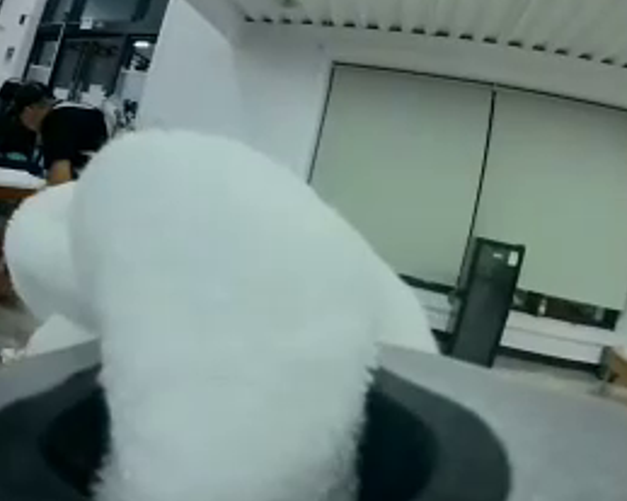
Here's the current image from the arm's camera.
(1) Would you say pixel 335,61 or the spot @ 209,352 is farther from the camera? Tell me briefly.
Solution: I think pixel 335,61.
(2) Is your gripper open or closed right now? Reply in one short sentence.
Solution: I can't tell, because something white and fuzzy hides the space where the gripper's jaws would meet.
(3) What's the depth of pixel 492,223 in this frame (m)? Tell me briefly.
Solution: That's 3.76 m.
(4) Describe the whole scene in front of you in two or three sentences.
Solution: A large, white, fuzzy object fills much of the view, right in front of the camera. Behind it is a room with white walls, a ridged ceiling, pale blinds pulled down and a tall dark box-shaped unit standing near them. At the left, a person in a dark top is leaning forward.
(5) Pixel 570,185 from the spot @ 209,352, distance (m)? Tell me briefly.
Solution: Estimated: 4.41 m.
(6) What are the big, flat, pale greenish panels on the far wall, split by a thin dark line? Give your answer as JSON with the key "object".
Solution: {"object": "window blinds"}
